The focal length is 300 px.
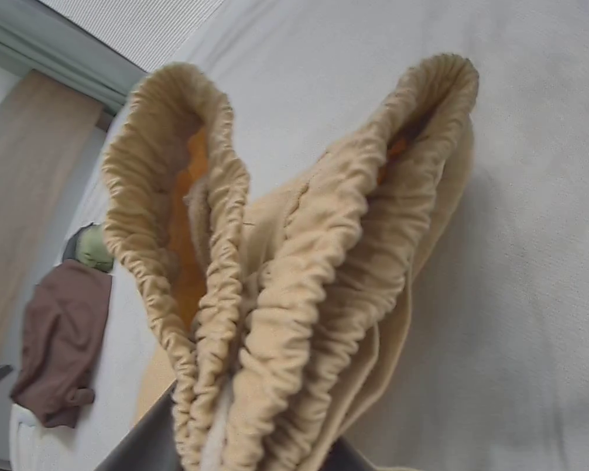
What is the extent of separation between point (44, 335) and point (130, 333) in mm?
212

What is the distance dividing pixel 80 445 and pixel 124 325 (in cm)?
19.1

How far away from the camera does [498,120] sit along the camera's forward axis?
15.4 centimetres

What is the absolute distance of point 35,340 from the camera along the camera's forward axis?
1.243 ft

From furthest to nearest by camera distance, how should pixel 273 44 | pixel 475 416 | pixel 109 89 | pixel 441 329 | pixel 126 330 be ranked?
1. pixel 109 89
2. pixel 273 44
3. pixel 126 330
4. pixel 441 329
5. pixel 475 416

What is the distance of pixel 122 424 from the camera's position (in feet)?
0.875

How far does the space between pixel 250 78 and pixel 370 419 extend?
39.8cm

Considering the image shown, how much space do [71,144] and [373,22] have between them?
1.216m

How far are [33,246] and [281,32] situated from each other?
0.973 meters

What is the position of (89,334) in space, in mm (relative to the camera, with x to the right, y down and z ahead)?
(-303, 158, 382)

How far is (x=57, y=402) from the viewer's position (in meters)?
0.299

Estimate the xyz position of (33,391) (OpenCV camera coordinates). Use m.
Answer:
(-0.394, 0.260, 0.336)

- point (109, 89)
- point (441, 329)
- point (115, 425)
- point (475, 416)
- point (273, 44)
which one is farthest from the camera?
point (109, 89)

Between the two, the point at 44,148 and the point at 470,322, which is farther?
the point at 44,148

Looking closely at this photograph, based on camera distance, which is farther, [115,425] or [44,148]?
[44,148]

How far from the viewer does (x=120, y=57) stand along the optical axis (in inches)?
40.11

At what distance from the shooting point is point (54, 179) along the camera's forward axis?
87.8 cm

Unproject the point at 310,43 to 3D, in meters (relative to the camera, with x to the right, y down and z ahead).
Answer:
(0.026, -0.222, 0.318)

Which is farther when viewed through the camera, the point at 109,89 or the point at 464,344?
the point at 109,89

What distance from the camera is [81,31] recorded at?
88.9 centimetres

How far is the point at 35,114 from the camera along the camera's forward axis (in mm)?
869

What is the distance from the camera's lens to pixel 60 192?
2.899 feet

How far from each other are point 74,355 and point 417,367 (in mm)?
466
